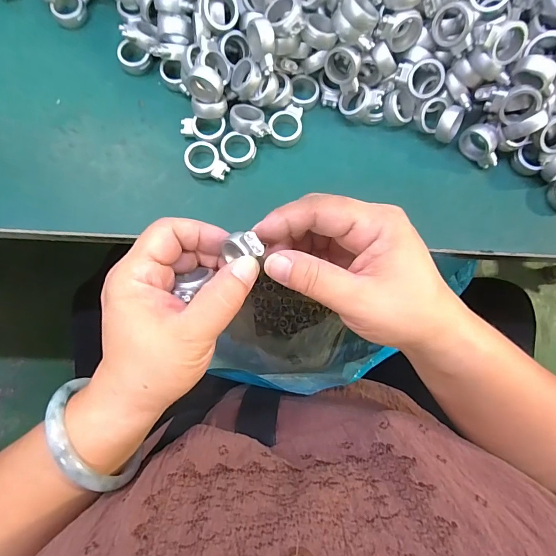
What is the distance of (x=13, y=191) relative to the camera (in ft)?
0.909

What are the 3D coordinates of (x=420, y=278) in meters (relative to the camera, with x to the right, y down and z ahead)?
(0.072, 0.000, 0.184)

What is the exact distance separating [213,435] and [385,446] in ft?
0.340

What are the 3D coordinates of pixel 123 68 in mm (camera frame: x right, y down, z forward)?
(-125, -169, 297)

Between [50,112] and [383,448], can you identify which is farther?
[50,112]

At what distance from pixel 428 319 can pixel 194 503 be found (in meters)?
0.148

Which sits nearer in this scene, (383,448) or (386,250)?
(386,250)

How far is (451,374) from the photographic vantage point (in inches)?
8.15

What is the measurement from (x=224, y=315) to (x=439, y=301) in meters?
0.110

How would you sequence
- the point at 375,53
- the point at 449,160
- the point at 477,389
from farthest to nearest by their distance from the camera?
the point at 449,160 → the point at 375,53 → the point at 477,389

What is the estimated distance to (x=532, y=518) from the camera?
6.69 inches

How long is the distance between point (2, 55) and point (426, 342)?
0.384 meters

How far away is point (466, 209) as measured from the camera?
28.5cm

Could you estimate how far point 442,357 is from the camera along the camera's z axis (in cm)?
20.1

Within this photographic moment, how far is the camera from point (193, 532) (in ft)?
0.534

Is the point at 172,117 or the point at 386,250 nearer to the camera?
the point at 386,250

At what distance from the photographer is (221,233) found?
8.35 inches

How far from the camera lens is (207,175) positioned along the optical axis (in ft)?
0.910

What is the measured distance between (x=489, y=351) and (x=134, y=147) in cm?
28.3

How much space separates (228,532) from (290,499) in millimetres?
32

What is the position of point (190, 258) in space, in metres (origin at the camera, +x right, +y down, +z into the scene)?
(-0.052, -0.012, 0.220)

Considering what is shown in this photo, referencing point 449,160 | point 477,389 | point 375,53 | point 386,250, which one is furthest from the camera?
point 449,160

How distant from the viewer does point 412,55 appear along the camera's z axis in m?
0.270
